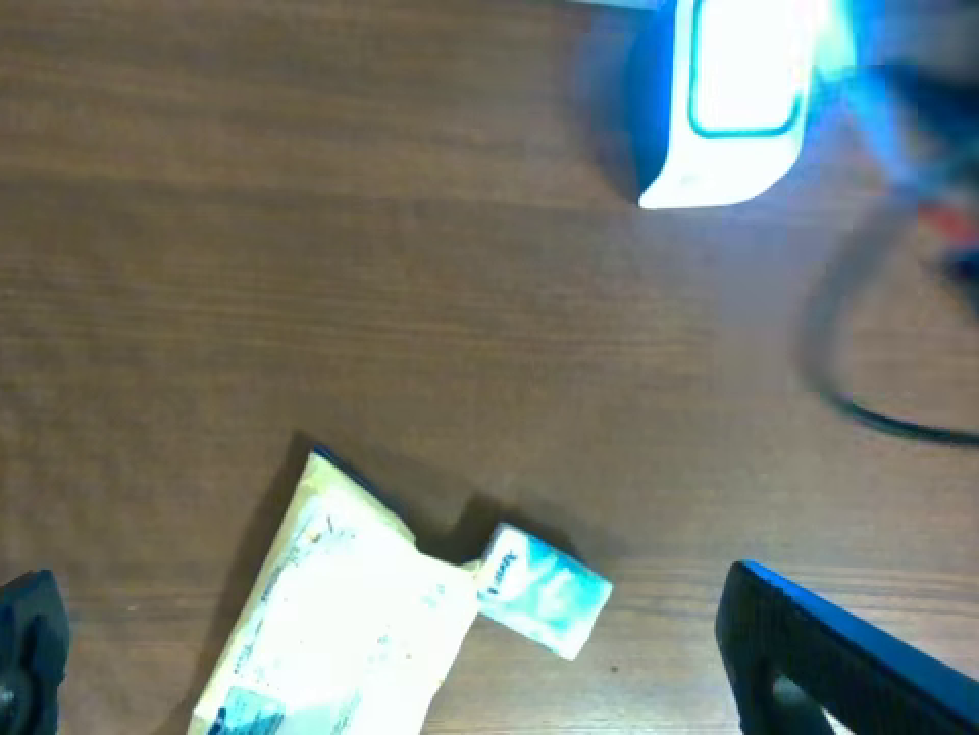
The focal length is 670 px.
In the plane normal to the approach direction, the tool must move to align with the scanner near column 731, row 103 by 196 mm right and 42 mm up.
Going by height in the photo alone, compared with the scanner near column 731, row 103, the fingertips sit lower.
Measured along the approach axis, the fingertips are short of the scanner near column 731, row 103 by 348 mm.
